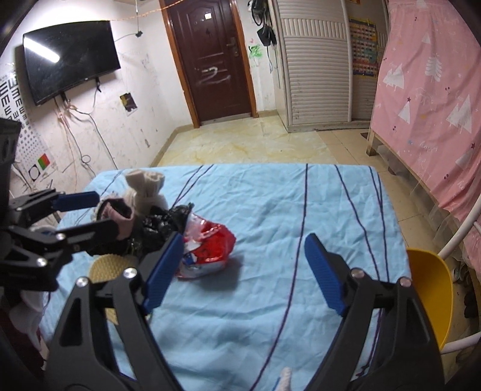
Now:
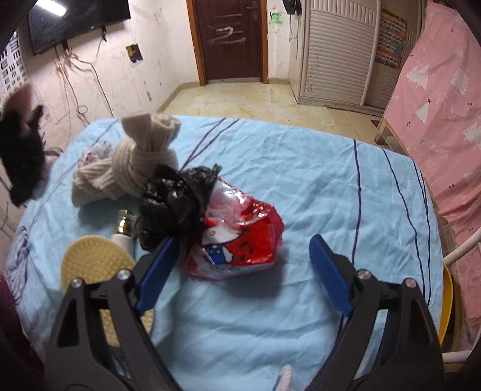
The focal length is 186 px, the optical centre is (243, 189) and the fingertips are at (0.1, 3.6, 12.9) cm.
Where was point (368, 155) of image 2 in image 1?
[318, 175]
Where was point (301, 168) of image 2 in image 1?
[255, 197]
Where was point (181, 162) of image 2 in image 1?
[170, 203]
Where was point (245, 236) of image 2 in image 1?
[204, 245]
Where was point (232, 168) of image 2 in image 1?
[205, 204]
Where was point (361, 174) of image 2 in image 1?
[309, 192]
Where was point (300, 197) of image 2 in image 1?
[253, 218]
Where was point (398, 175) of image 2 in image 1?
[349, 185]
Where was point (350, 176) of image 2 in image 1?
[297, 196]
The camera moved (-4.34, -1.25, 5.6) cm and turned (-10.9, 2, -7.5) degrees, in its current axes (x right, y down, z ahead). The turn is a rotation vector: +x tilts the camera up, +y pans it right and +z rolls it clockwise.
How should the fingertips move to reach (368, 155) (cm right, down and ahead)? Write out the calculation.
In image 1: (318, 175)
Lens distortion: too large to triangulate
Estimated depth ≈ 17.0 cm
Right of the camera ≈ 13.9 cm
Down from the camera ≈ -3.8 cm
From the fingertips = (right, down, depth) − fingertips = (13.9, -3.8, 17.0) − (0.1, 3.6, 12.9) = (13.8, -7.4, 4.1) cm
Would the fingertips close on that exact spot? no
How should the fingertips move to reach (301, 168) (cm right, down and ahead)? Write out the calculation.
In image 1: (255, 197)
Lens distortion: small
With the camera's turn undone = (255, 197) rotated by (10.9, -2, 7.5) degrees = (250, 163)
Shift in x = 250 − 301 = -51 px
Pixels from centre = 250 − 243 = 7 px
Depth = (focal length × move right − pixels from centre × move ahead) / shift = (186 × (-4.34) − 7 × 5.6) / (-51) = (-807.24 − 39.2) / (-51) = -846.44 / (-51) = 16.6 cm
Right of the camera ≈ 5.3 cm
Down from the camera ≈ -2.0 cm
From the fingertips = (right, down, depth) − fingertips = (5.3, -2.0, 16.6) − (0.1, 3.6, 12.9) = (5.2, -5.6, 3.7) cm
Would the fingertips close on that exact spot? no
